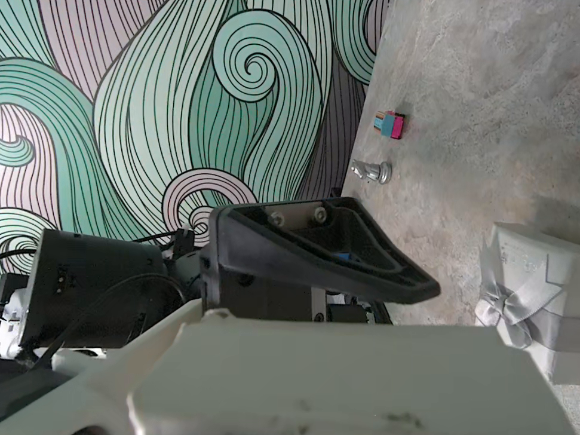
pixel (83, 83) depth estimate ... 26.0 inches.
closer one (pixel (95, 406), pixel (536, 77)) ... Pixel (95, 406).
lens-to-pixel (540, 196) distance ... 10.9 inches.
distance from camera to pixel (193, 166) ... 29.6 inches.
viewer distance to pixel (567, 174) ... 10.1 inches.
